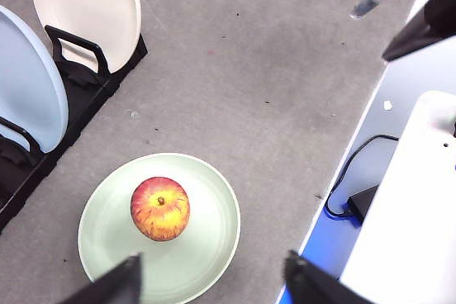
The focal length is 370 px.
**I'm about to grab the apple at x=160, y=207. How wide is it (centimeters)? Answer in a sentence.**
To grasp the apple at x=160, y=207, the gripper must open about 6.5 centimeters.

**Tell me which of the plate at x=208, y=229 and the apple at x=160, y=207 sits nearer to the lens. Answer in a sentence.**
Of the two, the plate at x=208, y=229 and the apple at x=160, y=207, the one nearest the camera is the apple.

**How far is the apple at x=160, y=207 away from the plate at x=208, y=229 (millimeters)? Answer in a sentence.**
The 3D distance between the apple at x=160, y=207 and the plate at x=208, y=229 comes to 87 millimeters.

